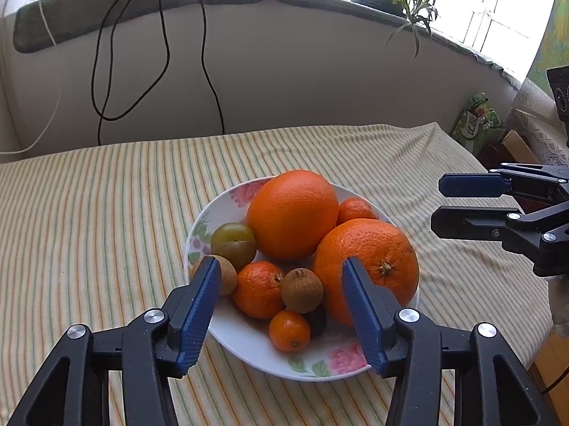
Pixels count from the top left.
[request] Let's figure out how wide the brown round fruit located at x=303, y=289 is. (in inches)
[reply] 1.0 inches
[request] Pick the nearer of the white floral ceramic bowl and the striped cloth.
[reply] The white floral ceramic bowl sits closer.
